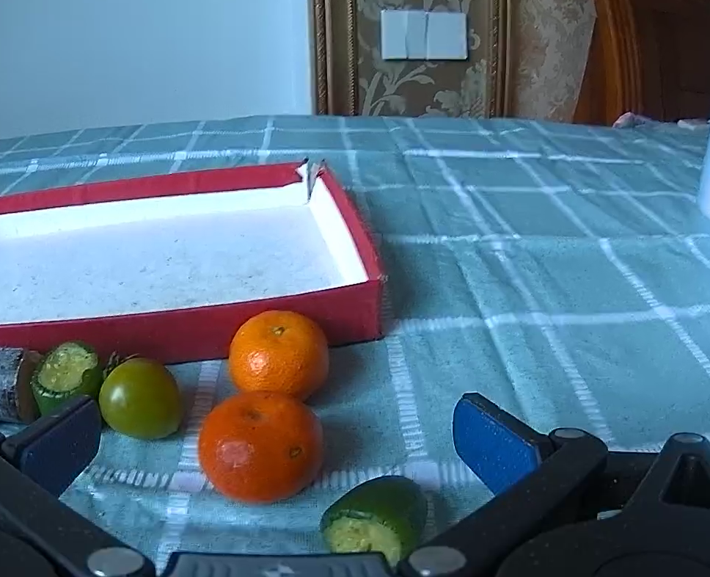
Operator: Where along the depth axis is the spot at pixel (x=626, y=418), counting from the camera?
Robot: 23 cm
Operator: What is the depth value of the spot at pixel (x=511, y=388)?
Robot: 25 cm
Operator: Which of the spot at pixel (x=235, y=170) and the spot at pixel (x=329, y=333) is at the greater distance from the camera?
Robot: The spot at pixel (x=235, y=170)
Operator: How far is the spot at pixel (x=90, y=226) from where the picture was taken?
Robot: 38 cm
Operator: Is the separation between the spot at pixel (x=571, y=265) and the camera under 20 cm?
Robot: No
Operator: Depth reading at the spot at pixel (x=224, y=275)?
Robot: 33 cm
